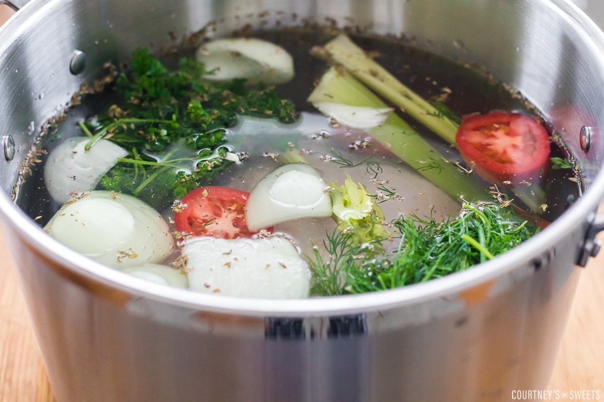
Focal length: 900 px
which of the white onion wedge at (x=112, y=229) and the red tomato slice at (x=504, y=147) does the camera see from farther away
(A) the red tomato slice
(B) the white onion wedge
A
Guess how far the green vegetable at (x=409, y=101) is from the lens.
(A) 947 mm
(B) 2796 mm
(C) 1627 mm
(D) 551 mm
D
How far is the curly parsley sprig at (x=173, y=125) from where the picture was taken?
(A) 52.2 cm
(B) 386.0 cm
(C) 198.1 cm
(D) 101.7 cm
A
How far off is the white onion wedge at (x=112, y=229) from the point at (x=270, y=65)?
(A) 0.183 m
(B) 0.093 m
A
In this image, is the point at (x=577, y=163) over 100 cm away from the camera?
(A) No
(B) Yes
A
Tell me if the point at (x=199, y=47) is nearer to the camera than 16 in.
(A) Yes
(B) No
B
